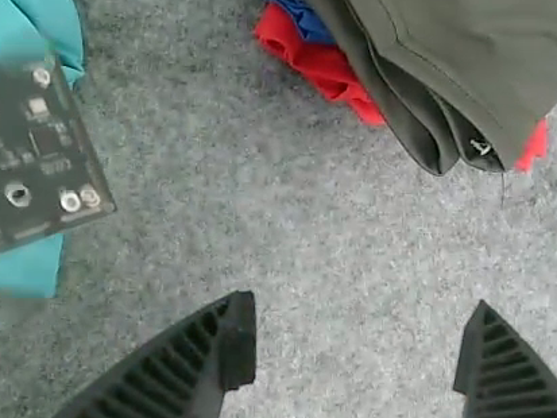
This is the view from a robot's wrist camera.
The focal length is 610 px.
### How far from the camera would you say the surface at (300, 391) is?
27.1 cm.

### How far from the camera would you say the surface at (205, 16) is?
26.5 cm.

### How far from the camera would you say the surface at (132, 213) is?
25.4 cm.

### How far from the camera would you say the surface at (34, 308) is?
24.3 cm.

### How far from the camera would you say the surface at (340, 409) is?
27.6 cm.

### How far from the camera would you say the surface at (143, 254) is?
25.5 cm.

